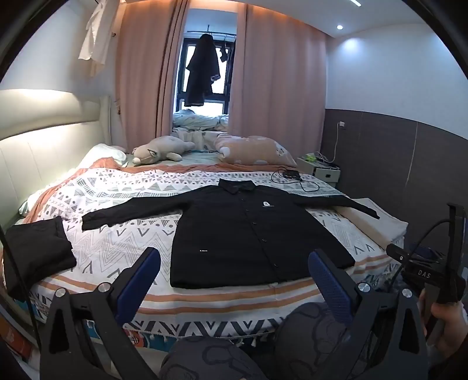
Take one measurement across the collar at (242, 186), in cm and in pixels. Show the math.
Actual span ≈ 18.0 cm
Endpoints: (218, 185), (255, 187)
Span in the image = sqrt((255 - 218)^2 + (187 - 185)^2) = 37 px
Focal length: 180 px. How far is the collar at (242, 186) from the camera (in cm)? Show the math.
Depth = focal length * actual span / span in the image = 180 * 18.0 / 37 = 87.6 cm
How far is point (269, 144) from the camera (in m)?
1.432
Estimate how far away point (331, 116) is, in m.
1.906
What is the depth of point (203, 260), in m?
0.399
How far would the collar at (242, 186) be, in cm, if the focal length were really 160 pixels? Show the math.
Depth = focal length * actual span / span in the image = 160 * 18.0 / 37 = 77.8 cm
